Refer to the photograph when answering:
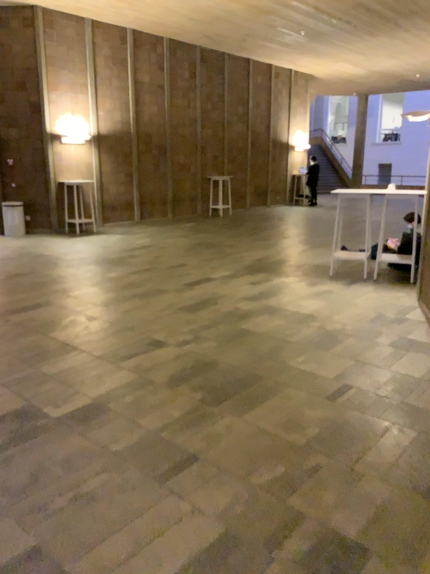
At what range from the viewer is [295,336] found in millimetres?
4477

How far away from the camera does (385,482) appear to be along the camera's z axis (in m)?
2.43

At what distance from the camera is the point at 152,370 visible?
3.75 meters

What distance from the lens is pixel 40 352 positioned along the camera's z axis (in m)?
4.09

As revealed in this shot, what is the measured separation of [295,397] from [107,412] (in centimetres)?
127

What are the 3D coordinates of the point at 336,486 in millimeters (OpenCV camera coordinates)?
(606, 1023, 2391)

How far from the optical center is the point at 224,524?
215 centimetres

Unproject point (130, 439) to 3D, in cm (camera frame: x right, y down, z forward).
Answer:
(-49, 92, 280)

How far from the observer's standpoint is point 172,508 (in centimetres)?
224

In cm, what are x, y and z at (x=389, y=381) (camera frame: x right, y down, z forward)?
(130, 74, 354)

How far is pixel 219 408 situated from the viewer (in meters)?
3.17

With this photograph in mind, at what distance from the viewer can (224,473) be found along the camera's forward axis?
2.50m

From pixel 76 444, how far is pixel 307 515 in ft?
4.39

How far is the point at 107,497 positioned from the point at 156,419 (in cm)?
74

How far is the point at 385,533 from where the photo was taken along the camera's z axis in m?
2.09

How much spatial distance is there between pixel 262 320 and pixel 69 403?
228 cm

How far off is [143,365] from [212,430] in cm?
111
